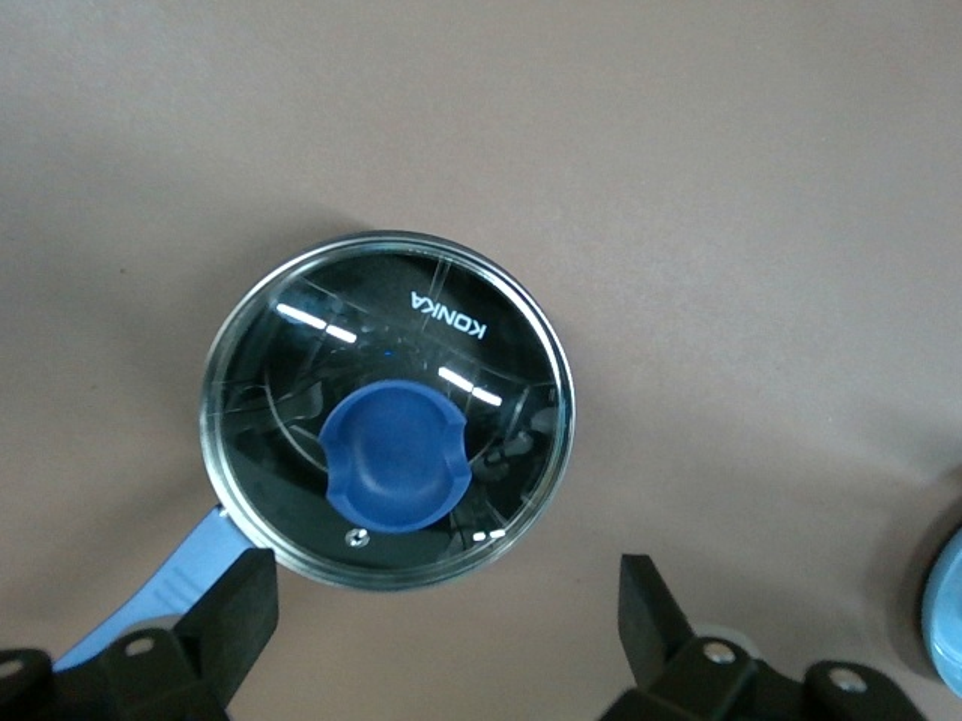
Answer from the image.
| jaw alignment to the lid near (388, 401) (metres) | 0.027 to the left, 0.044 up |
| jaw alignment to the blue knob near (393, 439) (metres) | 0.026 to the left, 0.028 up |
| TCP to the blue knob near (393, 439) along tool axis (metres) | 0.067 |
